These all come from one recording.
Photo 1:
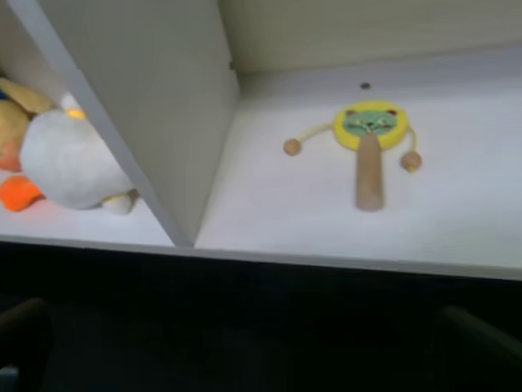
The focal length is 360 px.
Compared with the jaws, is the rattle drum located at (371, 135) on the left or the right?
right
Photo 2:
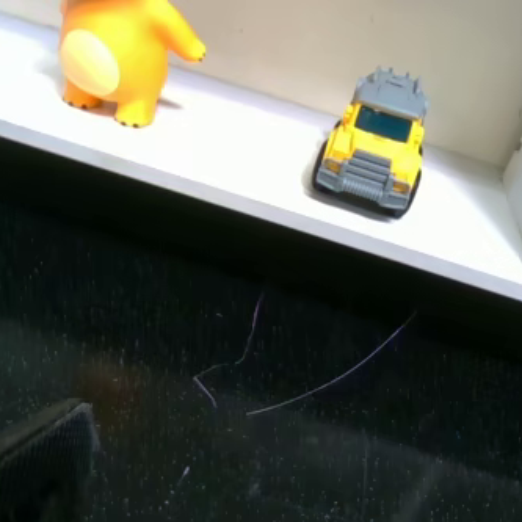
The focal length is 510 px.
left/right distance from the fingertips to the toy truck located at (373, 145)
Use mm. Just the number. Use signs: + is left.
-23
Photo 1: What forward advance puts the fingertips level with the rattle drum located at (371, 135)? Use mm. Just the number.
170
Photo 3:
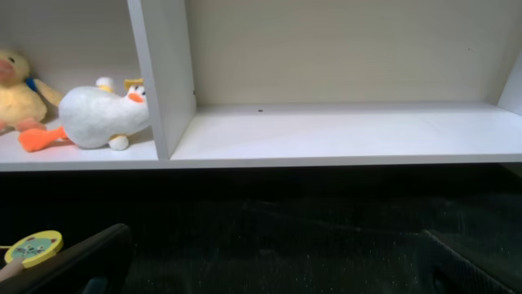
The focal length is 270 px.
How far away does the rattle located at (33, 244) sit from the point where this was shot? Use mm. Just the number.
301
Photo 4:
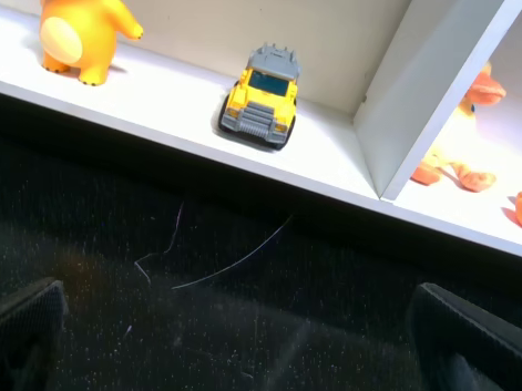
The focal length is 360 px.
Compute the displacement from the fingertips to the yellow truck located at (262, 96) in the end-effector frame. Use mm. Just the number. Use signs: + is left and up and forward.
-23, +15, +230
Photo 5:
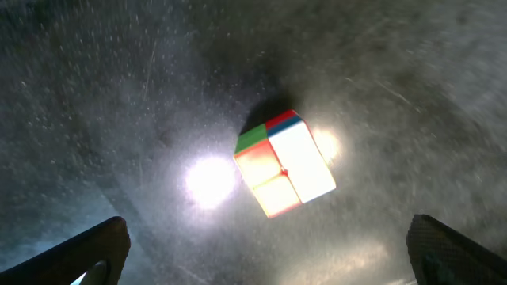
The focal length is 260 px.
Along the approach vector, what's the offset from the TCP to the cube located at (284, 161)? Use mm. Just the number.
68
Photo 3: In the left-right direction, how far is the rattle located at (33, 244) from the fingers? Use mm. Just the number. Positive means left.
+260
